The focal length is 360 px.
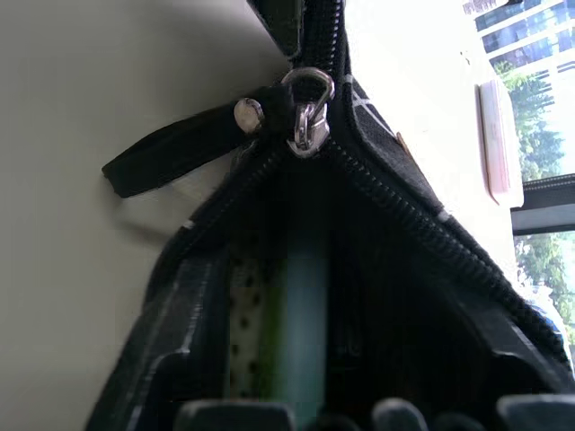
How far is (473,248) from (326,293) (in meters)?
0.03

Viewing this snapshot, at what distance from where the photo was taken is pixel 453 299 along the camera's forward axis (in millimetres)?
62

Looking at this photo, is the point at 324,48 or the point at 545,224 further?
the point at 545,224

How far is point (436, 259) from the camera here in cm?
6.6

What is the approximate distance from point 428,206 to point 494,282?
0.058 ft

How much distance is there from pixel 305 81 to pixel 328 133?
0.01 meters

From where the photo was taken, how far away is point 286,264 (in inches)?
3.18

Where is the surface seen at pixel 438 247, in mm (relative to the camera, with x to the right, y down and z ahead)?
(28, 6, 64)

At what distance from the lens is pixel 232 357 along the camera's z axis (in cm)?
7.7

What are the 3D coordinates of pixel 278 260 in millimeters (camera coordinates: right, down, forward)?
(-1, 10, 81)

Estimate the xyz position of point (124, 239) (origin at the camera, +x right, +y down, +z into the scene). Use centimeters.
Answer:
(-4.6, 0.7, 10.2)

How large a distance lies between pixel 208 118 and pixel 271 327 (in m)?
0.05

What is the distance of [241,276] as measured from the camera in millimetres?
84

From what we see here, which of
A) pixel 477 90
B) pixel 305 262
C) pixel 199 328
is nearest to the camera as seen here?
pixel 199 328

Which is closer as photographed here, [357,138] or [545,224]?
[357,138]

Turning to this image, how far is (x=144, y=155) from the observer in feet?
0.27

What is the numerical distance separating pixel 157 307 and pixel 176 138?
38 millimetres

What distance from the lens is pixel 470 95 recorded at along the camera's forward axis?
503mm

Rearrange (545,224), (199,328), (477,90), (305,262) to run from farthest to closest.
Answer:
(545,224)
(477,90)
(305,262)
(199,328)

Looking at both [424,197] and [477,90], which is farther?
[477,90]

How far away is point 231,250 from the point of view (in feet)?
0.27

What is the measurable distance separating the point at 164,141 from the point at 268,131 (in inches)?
0.99

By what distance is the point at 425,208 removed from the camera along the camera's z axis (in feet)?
0.21
